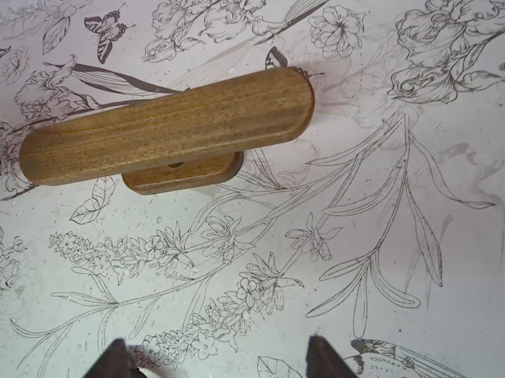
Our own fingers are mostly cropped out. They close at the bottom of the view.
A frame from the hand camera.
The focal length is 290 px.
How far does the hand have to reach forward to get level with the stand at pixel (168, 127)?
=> about 16.1 centimeters
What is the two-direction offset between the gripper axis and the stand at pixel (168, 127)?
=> left: 3.9 centimeters; up: 2.6 centimeters
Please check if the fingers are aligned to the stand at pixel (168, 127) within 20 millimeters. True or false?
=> false
